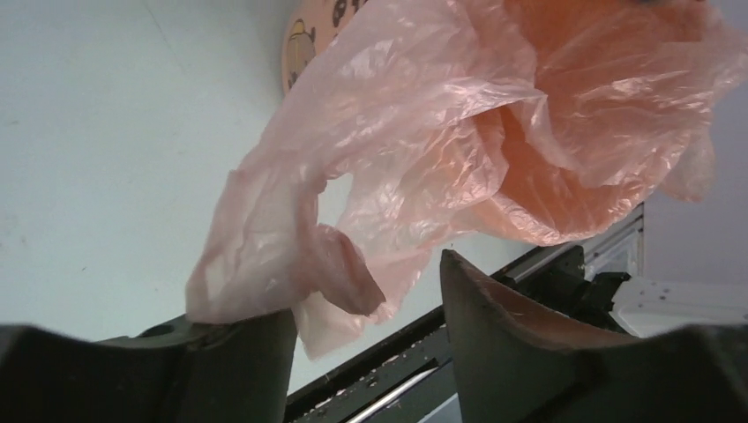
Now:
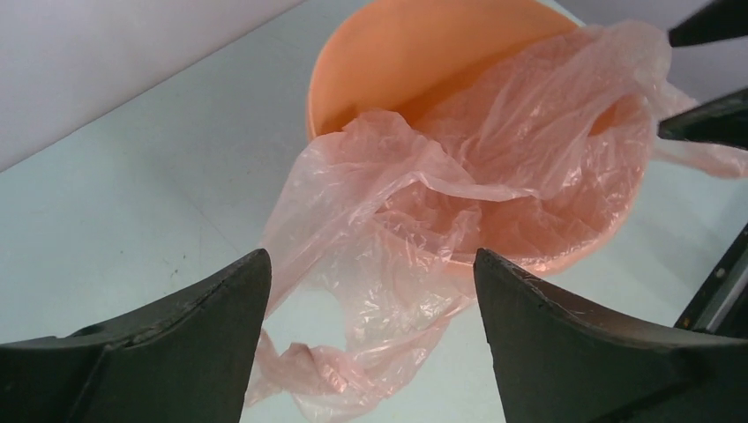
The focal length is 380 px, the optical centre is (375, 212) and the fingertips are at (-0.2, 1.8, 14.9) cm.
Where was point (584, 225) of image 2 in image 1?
[588, 212]
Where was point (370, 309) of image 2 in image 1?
[370, 210]
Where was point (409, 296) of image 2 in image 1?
[423, 211]
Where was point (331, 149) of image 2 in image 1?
out of view
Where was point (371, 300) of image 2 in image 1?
[380, 198]
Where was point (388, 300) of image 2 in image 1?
[393, 206]
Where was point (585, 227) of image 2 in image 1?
[588, 215]
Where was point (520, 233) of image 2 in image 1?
[534, 186]
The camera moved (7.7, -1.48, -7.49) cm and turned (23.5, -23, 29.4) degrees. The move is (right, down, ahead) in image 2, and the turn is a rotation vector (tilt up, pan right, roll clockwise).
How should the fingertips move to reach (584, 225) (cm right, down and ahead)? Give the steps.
Match in image 1: (588, 212)
Lens distortion: small
With the camera's turn undone = (588, 212) rotated by (-23.5, 23, -29.4) degrees = (872, 195)
Shift in x = 872 - 584 = 288 px
Pixels from centre = 872 - 375 = 497 px
Depth = (focal length * move right - pixels from centre * move ahead) / shift = (380 * 7.7 - 497 * (-7.49)) / 288 = (2926 - (-3722.53)) / 288 = 6648.53 / 288 = 23.1 cm
Right of the camera = (x - centre x) * depth / focal length = (584 - 375) * 23.1 / 380 = 12.7 cm
Down from the camera = (y - centre y) * depth / focal length = (225 - 212) * 23.1 / 380 = 0.8 cm
From the fingertips = (right, down, depth) - fingertips = (12.7, 0.8, 23.1) - (-0.2, 1.8, 14.9) = (12.9, -1.0, 8.2) cm
Between the fingers? no
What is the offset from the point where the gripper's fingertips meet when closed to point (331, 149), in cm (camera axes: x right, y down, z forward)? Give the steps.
Match in image 1: out of view, so can't triangulate
Depth: about 23.4 cm
Right of the camera = (x - centre x) * depth / focal length = (331 - 375) * 23.4 / 380 = -2.7 cm
Down from the camera = (y - centre y) * depth / focal length = (149 - 212) * 23.4 / 380 = -3.9 cm
From the fingertips = (right, down, depth) - fingertips = (-2.7, -3.9, 23.4) - (-0.2, 1.8, 14.9) = (-2.5, -5.7, 8.5) cm
Between the fingers? no
